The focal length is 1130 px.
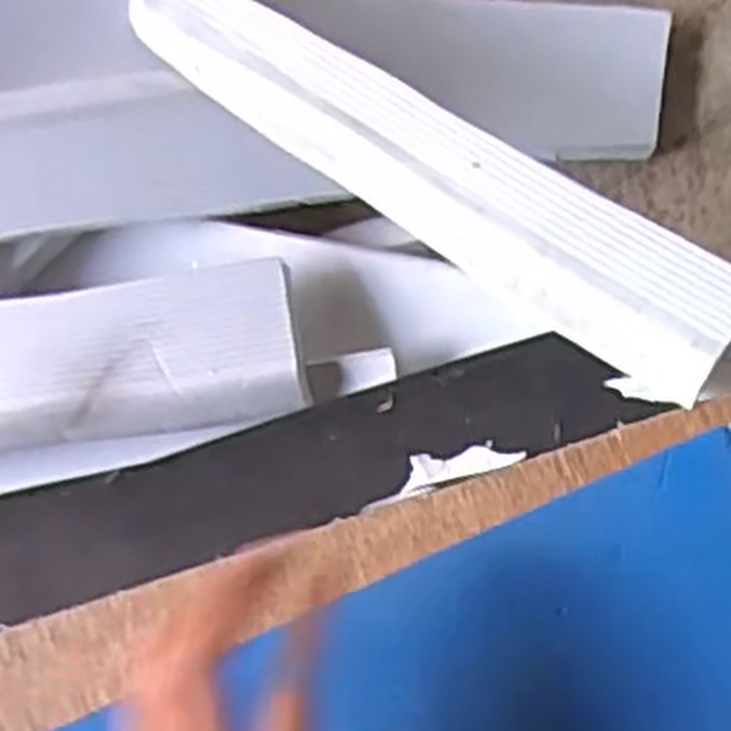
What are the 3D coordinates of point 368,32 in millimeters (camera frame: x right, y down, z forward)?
(4, -138, 494)

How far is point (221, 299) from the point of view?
0.477 metres

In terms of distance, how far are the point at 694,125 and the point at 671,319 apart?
12.9 centimetres

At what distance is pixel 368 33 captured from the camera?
0.494 meters

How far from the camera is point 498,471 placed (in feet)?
1.338

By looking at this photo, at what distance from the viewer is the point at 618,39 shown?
480 millimetres

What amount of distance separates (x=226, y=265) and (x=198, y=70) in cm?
7.9

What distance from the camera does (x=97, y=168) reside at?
0.508m

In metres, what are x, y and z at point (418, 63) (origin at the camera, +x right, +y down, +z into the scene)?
(0.024, -0.125, 0.491)

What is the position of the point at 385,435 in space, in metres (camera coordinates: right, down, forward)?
(0.009, 0.027, 0.429)

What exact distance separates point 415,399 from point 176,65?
0.176m

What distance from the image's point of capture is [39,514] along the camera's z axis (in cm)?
46.9

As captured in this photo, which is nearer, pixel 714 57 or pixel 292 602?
pixel 292 602

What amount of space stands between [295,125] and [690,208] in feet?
0.546

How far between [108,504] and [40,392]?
58 mm

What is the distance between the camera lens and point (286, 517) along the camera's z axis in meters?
0.433

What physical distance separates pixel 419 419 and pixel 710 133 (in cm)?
18.0

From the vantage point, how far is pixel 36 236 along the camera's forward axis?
1.697 ft

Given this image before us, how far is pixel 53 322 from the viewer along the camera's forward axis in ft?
1.604
